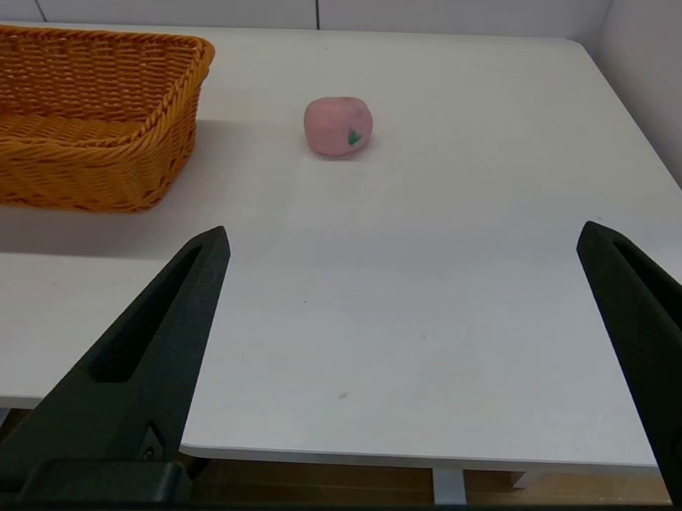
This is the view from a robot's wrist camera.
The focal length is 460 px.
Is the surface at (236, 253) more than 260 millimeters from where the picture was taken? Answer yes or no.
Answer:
yes
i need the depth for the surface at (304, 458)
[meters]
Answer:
roughly 0.247 meters
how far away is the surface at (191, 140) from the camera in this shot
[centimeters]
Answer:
roughly 42.7 centimeters
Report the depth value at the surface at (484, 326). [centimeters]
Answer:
roughly 29.6 centimeters
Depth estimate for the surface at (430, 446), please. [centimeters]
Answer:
roughly 24.3 centimeters
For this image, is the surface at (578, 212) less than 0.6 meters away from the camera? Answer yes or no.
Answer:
yes
